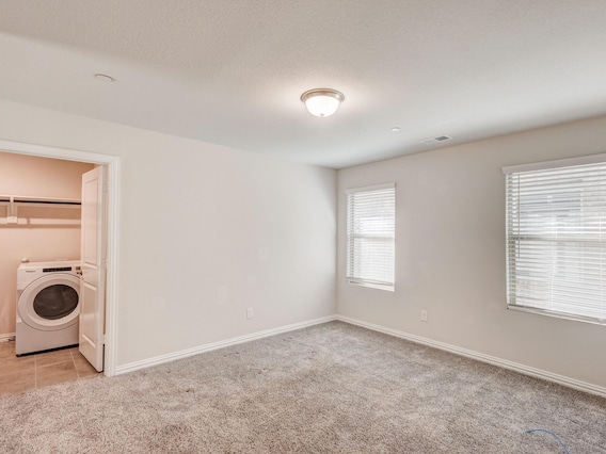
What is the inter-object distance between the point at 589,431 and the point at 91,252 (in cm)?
450

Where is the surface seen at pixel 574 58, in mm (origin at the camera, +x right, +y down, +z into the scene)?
(1590, -989, 1893)

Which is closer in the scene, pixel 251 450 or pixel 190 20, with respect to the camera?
pixel 190 20

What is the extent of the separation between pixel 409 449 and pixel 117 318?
273 cm

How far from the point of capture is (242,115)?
9.75ft

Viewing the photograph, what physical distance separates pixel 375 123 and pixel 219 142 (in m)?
1.80

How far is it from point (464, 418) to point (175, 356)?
2791 mm

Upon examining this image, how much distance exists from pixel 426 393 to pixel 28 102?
4.04m

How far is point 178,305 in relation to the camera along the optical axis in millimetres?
3646

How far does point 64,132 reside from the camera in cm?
298

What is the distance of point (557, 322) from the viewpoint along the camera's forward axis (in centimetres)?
298

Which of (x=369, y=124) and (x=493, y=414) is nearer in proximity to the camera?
(x=493, y=414)

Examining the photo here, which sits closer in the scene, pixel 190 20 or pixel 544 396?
pixel 190 20

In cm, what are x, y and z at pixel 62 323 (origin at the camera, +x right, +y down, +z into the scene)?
(-278, 112, 400)

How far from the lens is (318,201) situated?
16.4ft

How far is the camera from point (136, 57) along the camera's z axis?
202cm

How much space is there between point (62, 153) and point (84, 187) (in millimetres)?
840

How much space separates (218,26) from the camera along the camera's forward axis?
1705 millimetres

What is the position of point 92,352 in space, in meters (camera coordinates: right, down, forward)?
(-2.11, 1.26, 3.45)

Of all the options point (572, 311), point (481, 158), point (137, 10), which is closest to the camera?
point (137, 10)

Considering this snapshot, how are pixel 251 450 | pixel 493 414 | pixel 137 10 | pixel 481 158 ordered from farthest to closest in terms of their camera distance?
pixel 481 158, pixel 493 414, pixel 251 450, pixel 137 10

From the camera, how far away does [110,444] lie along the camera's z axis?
2169mm

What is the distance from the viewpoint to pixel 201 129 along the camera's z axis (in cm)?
340
